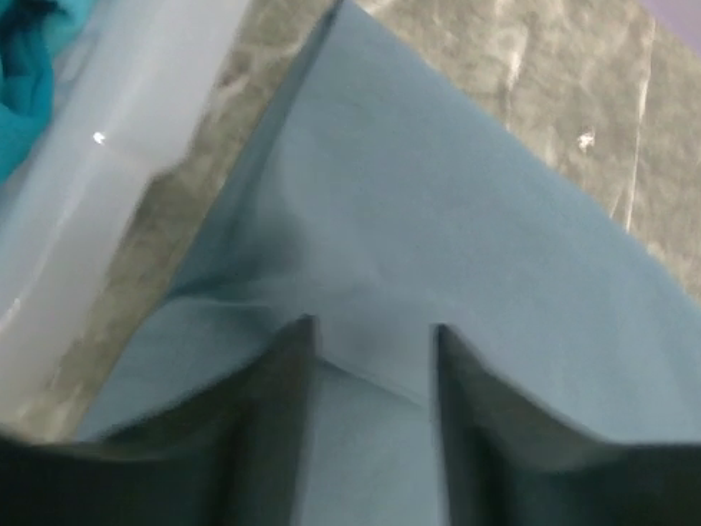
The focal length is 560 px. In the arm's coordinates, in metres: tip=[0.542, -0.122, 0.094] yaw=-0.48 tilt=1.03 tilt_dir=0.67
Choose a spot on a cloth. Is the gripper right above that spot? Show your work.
Cloth: pixel (380, 209)
Where the gripper would land: (272, 315)
Offset right in the image: about 0.044 m
Offset up in the image: about 0.042 m
Image right, in the arm's axes = (cos(yaw), sin(yaw)) = (cos(-0.48), sin(-0.48)) = (0.887, -0.462)
Image up, in the arm's axes = (-sin(yaw), cos(yaw)) = (0.462, 0.887)
Move = offset right * image right + offset up * image up = 0.044 * (0.887, -0.462) + 0.042 * (0.462, 0.887) = (0.058, 0.017) m
Target = tip + move = (0.542, -0.122) + (0.058, 0.017) = (0.600, -0.105) m
Length of the move = sqrt(0.058^2 + 0.017^2) = 0.060 m
Lined up (within 0.02 m)? 0.060 >= 0.02, so no
